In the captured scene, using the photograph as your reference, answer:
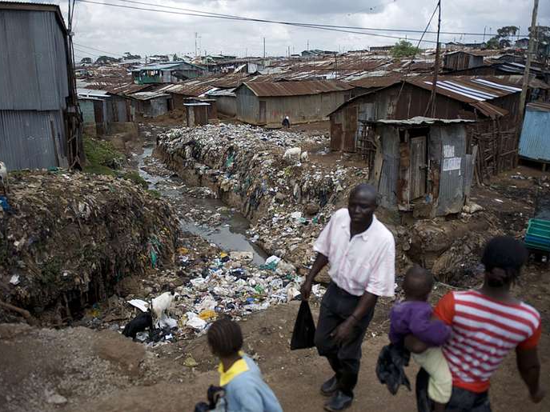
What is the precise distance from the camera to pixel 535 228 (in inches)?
271

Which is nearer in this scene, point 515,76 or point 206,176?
point 206,176

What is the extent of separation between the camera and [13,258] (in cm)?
514

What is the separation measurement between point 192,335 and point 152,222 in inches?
120

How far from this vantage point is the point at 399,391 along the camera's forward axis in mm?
3415

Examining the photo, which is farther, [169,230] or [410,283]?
[169,230]

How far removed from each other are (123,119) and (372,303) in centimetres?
2229

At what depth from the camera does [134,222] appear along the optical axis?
7.09 meters

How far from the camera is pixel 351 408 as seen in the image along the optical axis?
316cm

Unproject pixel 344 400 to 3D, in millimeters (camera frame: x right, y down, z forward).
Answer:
(521, 1455, 3114)

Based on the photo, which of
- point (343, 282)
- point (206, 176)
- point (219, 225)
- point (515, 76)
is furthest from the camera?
point (515, 76)

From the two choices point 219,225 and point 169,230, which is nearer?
point 169,230

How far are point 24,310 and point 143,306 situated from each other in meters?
1.55

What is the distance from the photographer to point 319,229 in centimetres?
917

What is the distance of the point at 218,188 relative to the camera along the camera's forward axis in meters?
13.9

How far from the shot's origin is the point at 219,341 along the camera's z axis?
195 centimetres

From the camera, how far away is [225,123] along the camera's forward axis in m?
20.9

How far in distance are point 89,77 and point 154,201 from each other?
1790 inches

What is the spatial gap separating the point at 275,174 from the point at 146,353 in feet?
27.9

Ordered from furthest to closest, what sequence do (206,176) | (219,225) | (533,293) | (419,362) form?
1. (206,176)
2. (219,225)
3. (533,293)
4. (419,362)

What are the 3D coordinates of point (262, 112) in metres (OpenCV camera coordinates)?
(-0.58, -4.50, 19.98)

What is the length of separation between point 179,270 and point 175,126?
18.9 m

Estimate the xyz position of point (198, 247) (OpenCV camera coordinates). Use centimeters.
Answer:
(-162, 88, 876)
